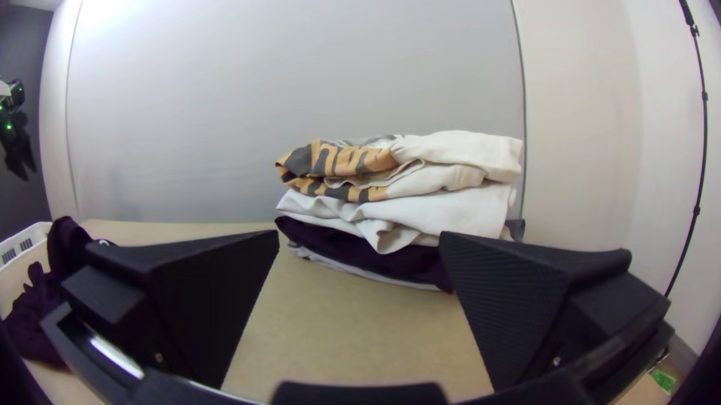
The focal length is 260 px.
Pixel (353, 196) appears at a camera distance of 32.1 cm.
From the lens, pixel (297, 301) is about 28.7 cm away.
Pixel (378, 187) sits 31.0 cm from the camera.
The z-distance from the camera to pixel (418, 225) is 26.3 cm.
